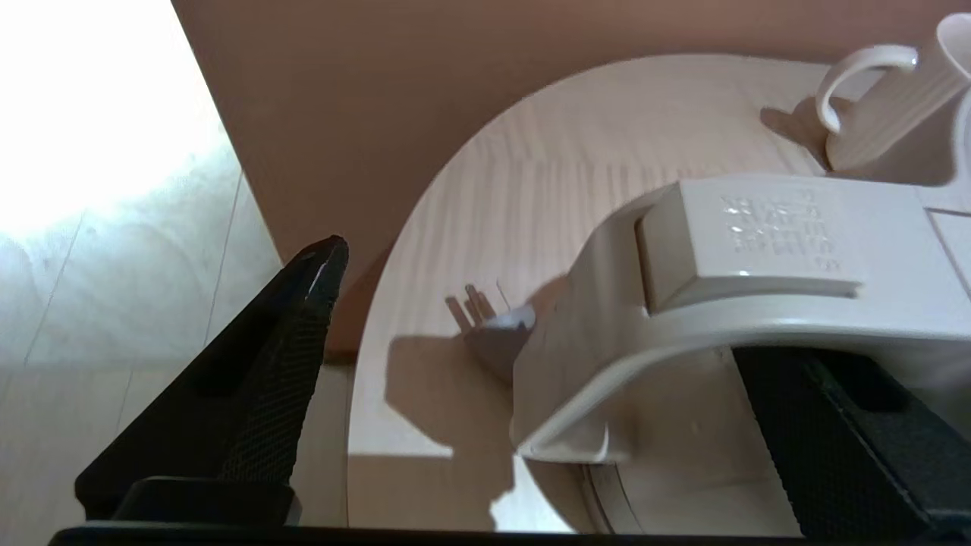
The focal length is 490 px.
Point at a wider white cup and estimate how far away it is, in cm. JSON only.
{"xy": [928, 76], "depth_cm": 31.4}
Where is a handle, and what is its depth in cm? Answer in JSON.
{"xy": [881, 55], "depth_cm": 32.3}
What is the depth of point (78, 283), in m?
1.101
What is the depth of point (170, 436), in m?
0.071
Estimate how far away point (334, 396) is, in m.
1.057
